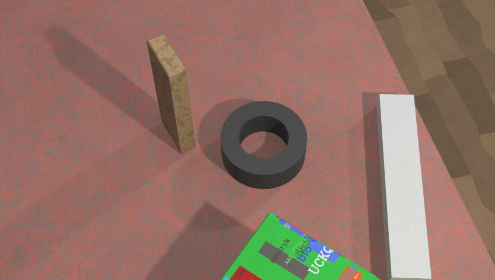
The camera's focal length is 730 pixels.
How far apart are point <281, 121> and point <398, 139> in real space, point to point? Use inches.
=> 3 inches
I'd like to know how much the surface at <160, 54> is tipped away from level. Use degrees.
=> 2 degrees
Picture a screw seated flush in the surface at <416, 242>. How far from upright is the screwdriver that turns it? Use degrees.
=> 0 degrees
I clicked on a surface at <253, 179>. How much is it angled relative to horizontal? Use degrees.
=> 90 degrees
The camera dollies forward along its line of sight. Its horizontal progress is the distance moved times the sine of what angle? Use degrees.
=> 32 degrees
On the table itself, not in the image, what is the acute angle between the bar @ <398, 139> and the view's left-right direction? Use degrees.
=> 88 degrees
